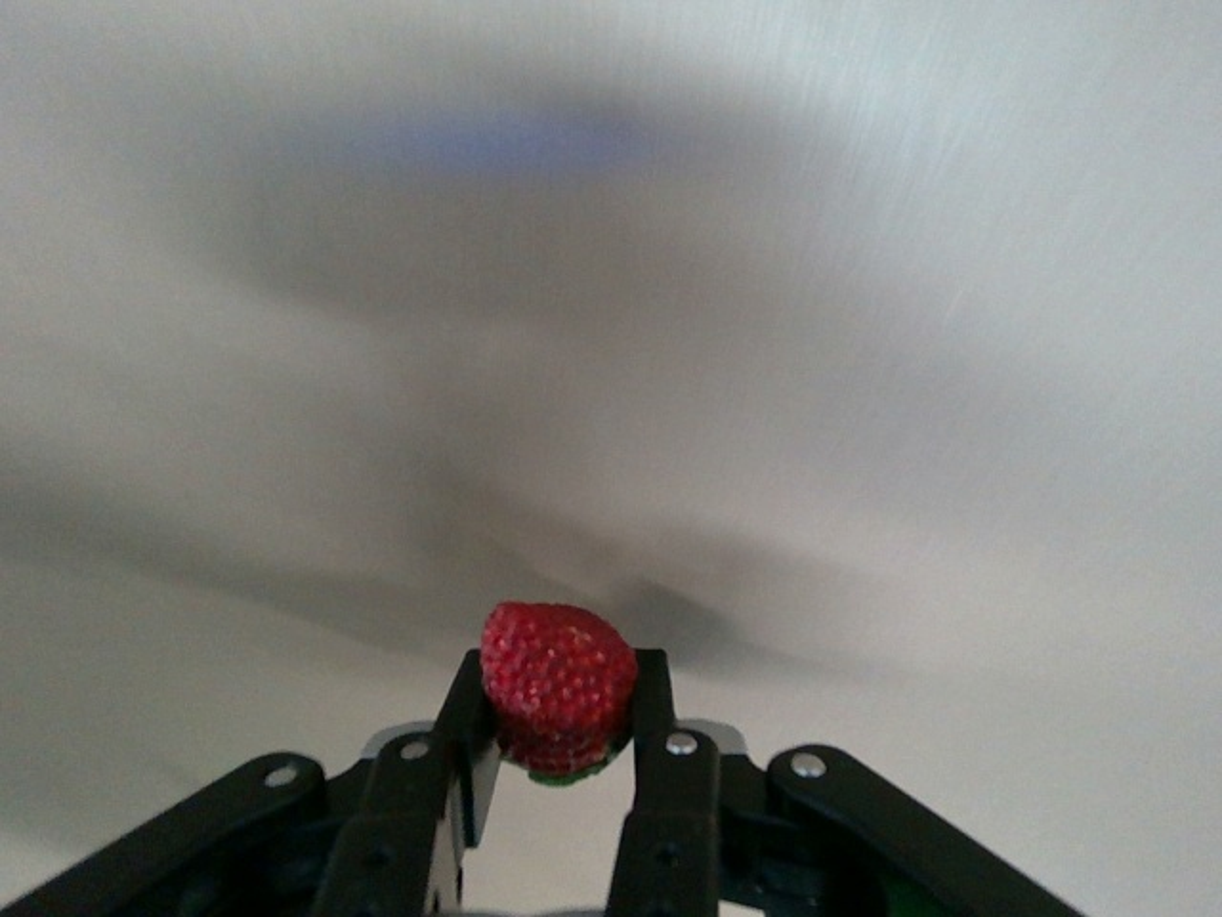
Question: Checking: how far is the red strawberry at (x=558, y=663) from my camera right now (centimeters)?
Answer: 12.9 cm

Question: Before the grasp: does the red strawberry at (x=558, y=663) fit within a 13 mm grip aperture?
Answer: no

